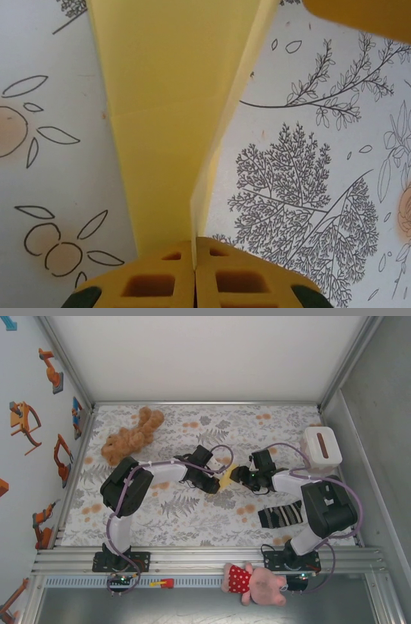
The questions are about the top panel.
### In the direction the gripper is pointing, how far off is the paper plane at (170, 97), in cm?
1.7

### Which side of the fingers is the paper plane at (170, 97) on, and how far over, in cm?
left 0.8

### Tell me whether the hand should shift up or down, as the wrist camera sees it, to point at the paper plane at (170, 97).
up

